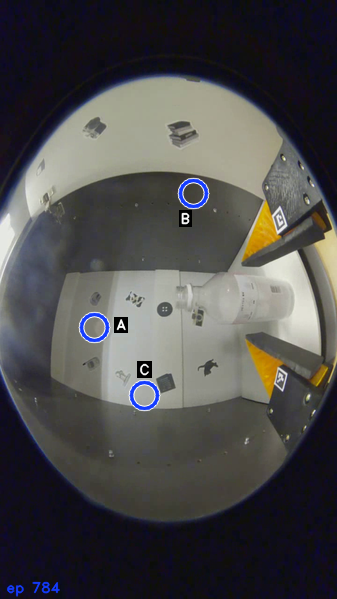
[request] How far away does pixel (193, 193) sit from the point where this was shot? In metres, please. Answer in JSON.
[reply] {"value_m": 0.204}
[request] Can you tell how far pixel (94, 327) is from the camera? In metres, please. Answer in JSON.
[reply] {"value_m": 0.343}
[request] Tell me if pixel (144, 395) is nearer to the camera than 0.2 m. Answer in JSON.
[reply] {"value": false}
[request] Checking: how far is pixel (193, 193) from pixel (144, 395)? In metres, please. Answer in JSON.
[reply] {"value_m": 0.413}
